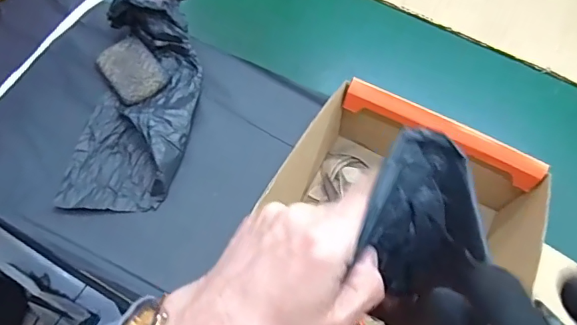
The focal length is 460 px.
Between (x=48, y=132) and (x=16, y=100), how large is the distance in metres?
0.058

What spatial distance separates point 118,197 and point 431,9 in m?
0.509

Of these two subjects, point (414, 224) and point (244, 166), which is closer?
point (414, 224)

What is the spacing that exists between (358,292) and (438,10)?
1.825 ft

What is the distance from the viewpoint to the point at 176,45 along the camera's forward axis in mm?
465

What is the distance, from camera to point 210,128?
0.447 meters

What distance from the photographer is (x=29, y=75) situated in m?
0.466

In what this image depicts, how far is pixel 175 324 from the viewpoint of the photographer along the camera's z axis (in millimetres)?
224

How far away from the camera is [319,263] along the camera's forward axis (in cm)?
21.0

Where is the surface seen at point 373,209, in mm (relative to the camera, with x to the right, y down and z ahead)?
(43, 23, 233)

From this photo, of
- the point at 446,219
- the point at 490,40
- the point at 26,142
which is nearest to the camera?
the point at 446,219

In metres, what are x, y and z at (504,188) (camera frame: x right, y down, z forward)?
(0.220, 0.026, 0.464)

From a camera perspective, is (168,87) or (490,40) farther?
(490,40)

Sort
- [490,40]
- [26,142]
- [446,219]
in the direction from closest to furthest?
1. [446,219]
2. [26,142]
3. [490,40]

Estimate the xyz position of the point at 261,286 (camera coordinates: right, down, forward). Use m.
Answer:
(-0.012, 0.056, 0.213)

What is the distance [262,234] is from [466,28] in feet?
1.811

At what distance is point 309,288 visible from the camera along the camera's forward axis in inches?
8.25

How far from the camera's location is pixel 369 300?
228 mm

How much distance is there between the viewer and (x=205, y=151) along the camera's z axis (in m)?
0.442

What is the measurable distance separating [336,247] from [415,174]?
70mm

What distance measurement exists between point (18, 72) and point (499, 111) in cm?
59.2

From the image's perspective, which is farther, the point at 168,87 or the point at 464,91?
the point at 464,91

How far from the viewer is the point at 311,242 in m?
0.211
